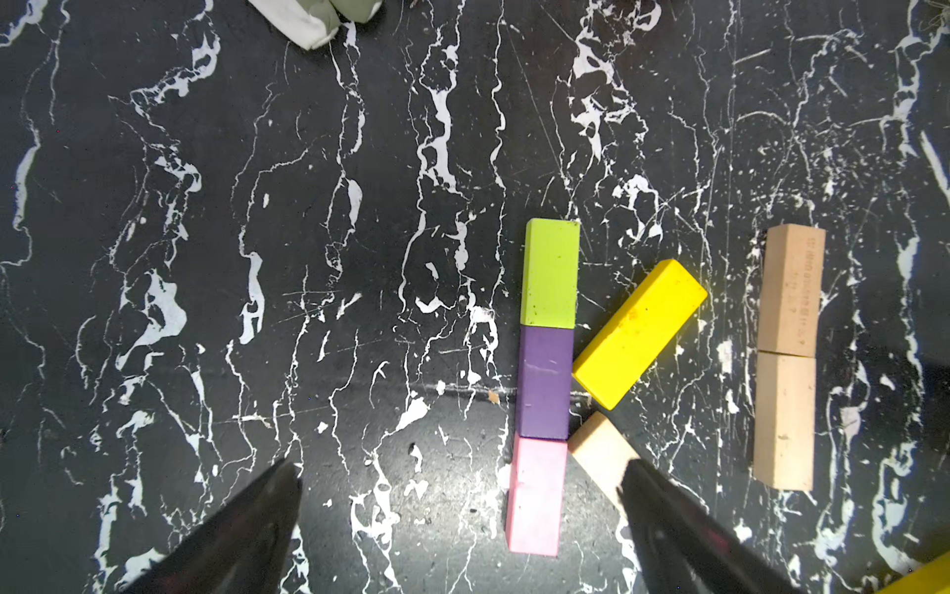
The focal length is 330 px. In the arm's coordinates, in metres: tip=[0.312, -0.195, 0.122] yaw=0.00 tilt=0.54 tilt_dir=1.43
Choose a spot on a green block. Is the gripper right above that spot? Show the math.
Green block: at (552, 244)
Going straight down, the gripper lands at: (451, 390)
Error right in the picture: about 0.060 m
Error up in the picture: about 0.082 m
Picture right, in the arm's axes = (cos(yaw), sin(yaw)) = (cos(0.00), sin(0.00)) = (1.000, 0.000)
Picture up, in the arm's axes = (-sin(yaw), cos(yaw)) = (0.000, 1.000)
Move = error right * picture right + error up * picture up = 0.060 * (1.000, 0.000) + 0.082 * (0.000, 1.000) = (0.060, 0.082) m
New position = tip + move = (0.312, -0.195) + (0.060, 0.082) = (0.372, -0.113) m
Distance to move = sqrt(0.060^2 + 0.082^2) = 0.102 m
Lined up (within 0.02 m)? 0.102 >= 0.02, so no
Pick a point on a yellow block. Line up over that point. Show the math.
Yellow block: at (628, 343)
Going straight down, the gripper lands at: (451, 390)
Error right in the picture: about 0.105 m
Error up in the picture: about 0.027 m
Picture right, in the arm's axes = (cos(yaw), sin(yaw)) = (cos(0.00), sin(0.00)) = (1.000, 0.000)
Picture up, in the arm's axes = (-sin(yaw), cos(yaw)) = (0.000, 1.000)
Move = error right * picture right + error up * picture up = 0.105 * (1.000, 0.000) + 0.027 * (0.000, 1.000) = (0.105, 0.027) m
New position = tip + move = (0.312, -0.195) + (0.105, 0.027) = (0.417, -0.168) m
Distance to move = sqrt(0.105^2 + 0.027^2) = 0.108 m
Lined up before moving (within 0.02 m)? 0.108 >= 0.02, so no
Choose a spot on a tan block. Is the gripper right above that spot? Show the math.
Tan block: at (789, 304)
Going straight down, the gripper lands at: (451, 390)
Error right in the picture: about 0.208 m
Error up in the picture: about 0.048 m
Picture right, in the arm's axes = (cos(yaw), sin(yaw)) = (cos(0.00), sin(0.00)) = (1.000, 0.000)
Picture up, in the arm's axes = (-sin(yaw), cos(yaw)) = (0.000, 1.000)
Move = error right * picture right + error up * picture up = 0.208 * (1.000, 0.000) + 0.048 * (0.000, 1.000) = (0.208, 0.048) m
New position = tip + move = (0.312, -0.195) + (0.208, 0.048) = (0.520, -0.147) m
Distance to move = sqrt(0.208^2 + 0.048^2) = 0.213 m
Lined up (within 0.02 m)? 0.213 >= 0.02, so no
